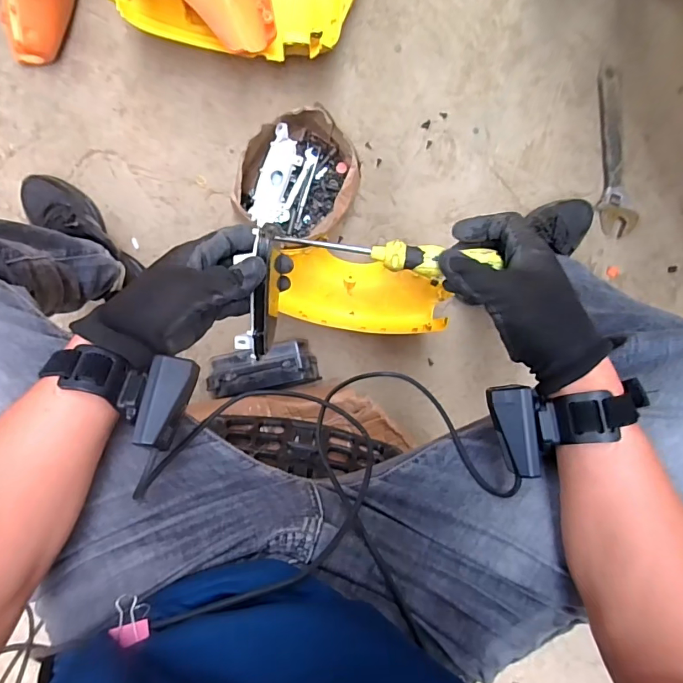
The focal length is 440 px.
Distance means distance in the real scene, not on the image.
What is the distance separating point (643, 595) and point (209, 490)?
1.071 ft

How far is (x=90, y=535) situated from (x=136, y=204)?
594 millimetres

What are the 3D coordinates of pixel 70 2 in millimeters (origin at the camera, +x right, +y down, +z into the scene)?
(-437, -547, 706)

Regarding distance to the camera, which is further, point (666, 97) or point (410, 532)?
point (666, 97)

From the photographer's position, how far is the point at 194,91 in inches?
29.22

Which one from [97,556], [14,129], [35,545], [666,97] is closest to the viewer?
[35,545]

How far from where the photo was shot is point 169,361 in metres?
0.340

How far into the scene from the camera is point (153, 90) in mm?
738

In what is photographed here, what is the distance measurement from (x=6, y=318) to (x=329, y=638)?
1.019 feet

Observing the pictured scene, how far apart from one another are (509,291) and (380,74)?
24.51 inches

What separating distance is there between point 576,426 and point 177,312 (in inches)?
11.93

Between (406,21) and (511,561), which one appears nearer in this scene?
(511,561)

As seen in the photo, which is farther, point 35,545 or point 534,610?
point 534,610

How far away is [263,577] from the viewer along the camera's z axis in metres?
0.307

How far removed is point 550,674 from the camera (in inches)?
33.76

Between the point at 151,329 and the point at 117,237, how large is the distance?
1.701ft

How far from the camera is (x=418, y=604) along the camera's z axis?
0.333 meters

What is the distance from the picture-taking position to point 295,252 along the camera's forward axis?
0.714 meters

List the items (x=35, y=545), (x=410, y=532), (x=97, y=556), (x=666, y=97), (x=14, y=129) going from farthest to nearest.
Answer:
(x=666, y=97) → (x=14, y=129) → (x=410, y=532) → (x=97, y=556) → (x=35, y=545)

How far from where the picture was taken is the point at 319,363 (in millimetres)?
801

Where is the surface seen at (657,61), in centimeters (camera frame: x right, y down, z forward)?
(58.4, -51.7, 80.9)

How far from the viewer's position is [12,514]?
26.0cm

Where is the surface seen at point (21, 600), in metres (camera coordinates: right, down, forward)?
(-0.196, 0.159, 0.268)
